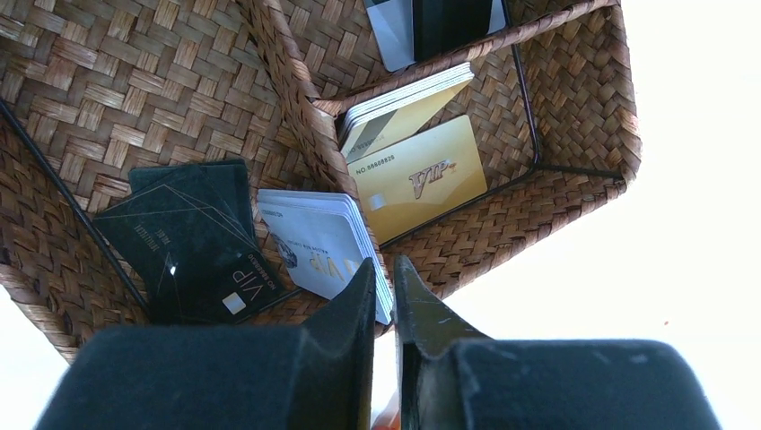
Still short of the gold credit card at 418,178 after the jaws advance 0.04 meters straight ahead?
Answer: yep
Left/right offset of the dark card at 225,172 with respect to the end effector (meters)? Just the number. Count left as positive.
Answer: +0.086
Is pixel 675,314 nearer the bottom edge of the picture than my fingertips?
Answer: yep
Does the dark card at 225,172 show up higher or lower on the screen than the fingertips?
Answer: higher
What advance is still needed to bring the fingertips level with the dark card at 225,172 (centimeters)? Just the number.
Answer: 6.8
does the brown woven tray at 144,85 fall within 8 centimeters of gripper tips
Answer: nope
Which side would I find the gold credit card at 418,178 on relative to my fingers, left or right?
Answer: right
